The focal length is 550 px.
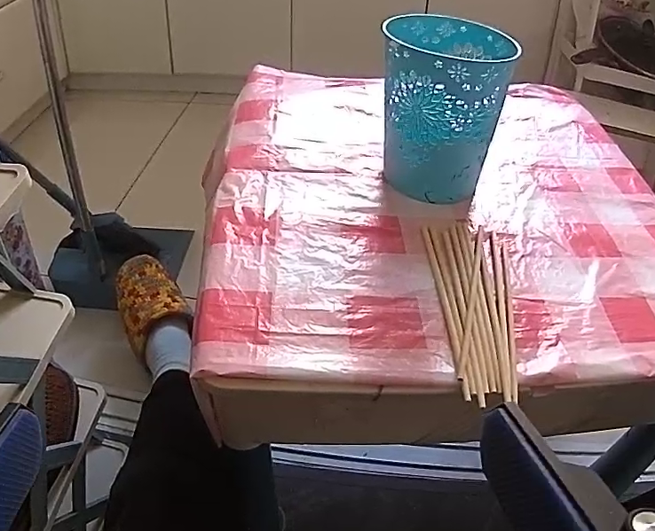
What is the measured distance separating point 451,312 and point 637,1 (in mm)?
1310

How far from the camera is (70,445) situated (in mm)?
547

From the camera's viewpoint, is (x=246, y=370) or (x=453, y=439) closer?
(x=246, y=370)

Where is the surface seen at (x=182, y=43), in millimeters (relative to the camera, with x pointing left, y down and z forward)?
(423, -669, 1508)

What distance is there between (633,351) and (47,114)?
1691 mm

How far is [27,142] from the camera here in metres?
1.396

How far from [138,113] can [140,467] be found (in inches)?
53.74

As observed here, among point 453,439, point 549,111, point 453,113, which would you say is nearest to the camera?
point 453,439

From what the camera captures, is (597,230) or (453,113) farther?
(597,230)

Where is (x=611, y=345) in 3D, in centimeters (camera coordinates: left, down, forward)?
(-23.5, 6.5, 40.5)

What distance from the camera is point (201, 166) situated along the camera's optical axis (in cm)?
132.8

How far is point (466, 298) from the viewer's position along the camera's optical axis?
1.441ft

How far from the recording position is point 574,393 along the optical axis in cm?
38.4

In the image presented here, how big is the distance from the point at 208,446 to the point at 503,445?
0.377m

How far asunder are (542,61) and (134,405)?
4.482ft

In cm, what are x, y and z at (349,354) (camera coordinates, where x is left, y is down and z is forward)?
(-1.6, 6.2, 38.4)

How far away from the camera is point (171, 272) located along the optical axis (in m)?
1.020

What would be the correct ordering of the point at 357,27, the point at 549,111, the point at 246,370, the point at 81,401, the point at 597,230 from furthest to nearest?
the point at 357,27 → the point at 549,111 → the point at 81,401 → the point at 597,230 → the point at 246,370

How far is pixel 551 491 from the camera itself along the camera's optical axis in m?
0.084

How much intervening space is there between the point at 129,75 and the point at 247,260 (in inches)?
55.43

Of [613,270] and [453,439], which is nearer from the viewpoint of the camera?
[453,439]

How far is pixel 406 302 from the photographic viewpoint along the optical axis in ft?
1.417

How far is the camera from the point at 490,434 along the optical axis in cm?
11.2
